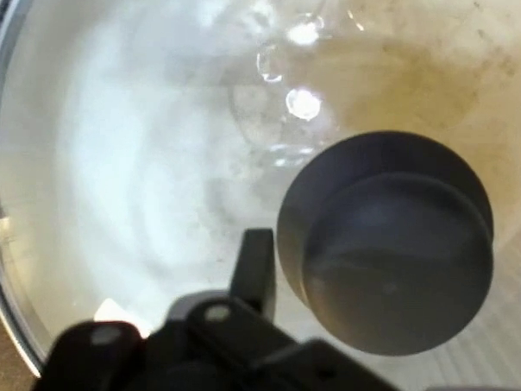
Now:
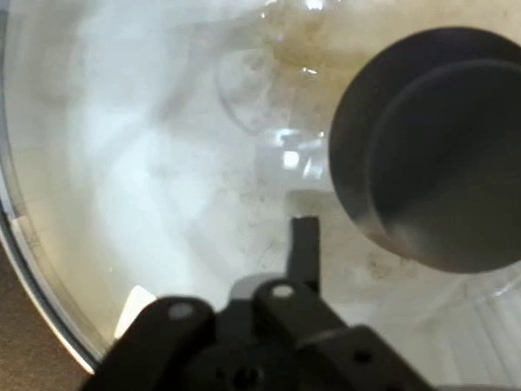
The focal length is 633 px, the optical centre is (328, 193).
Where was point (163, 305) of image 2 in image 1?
on the gripper
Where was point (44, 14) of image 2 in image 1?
[47, 52]
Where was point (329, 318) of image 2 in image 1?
on the gripper
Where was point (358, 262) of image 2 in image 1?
hidden
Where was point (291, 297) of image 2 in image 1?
on the gripper
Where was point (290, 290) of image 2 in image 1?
on the gripper
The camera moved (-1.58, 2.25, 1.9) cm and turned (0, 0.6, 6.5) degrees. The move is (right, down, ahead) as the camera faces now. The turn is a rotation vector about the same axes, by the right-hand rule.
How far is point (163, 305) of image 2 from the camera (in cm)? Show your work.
Match in image 1: it moves with the camera, so can't triangulate
Depth by eye ≈ 11.4 cm
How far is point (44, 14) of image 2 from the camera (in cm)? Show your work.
Match in image 1: (47, 52)
Lens distortion: small
Without the rotation = (47, 52) rotated by (0, -0.6, -6.5) degrees = (25, 85)
Parallax in y = 85 - 14 = 71 px
Pixels from centre = 85 - 193 = -108 px
Depth = (focal length · move down - pixels from centre · move ahead) / parallax = (633 · 2.25 - (-108) · 1.9) / 71 = (1424.25 - (-205.2)) / 71 = 1629.45 / 71 = 22.9 cm
